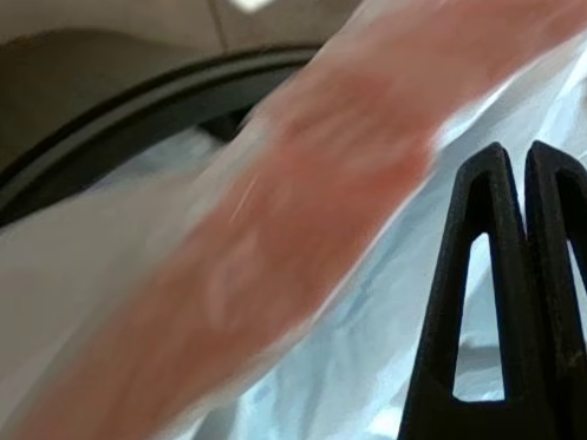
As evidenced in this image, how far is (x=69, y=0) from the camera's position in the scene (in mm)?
453

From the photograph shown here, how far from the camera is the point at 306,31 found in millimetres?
529

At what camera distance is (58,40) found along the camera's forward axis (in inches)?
17.18

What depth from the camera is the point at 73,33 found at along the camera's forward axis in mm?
451

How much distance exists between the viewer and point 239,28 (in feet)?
1.662
